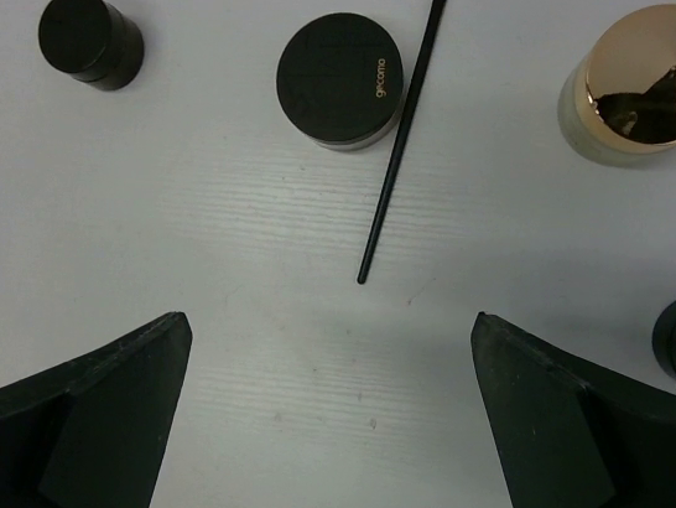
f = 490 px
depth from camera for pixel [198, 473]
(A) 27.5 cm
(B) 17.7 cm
(A)
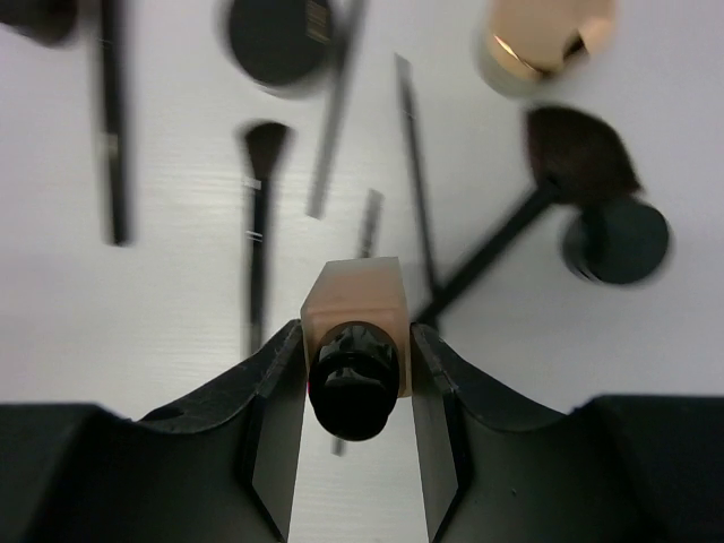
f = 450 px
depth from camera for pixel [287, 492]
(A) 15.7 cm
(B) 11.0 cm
(B)
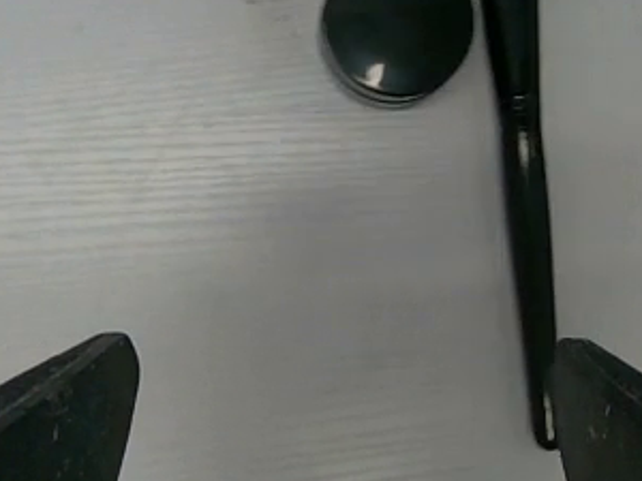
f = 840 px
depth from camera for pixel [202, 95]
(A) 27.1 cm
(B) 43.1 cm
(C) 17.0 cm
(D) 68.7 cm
(A)
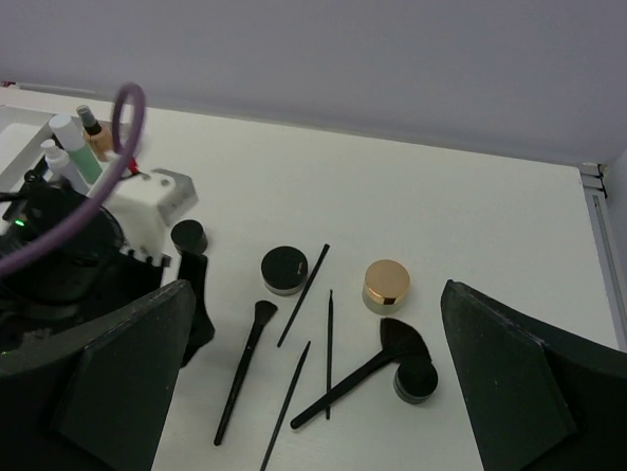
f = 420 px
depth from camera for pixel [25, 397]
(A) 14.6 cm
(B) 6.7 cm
(B)
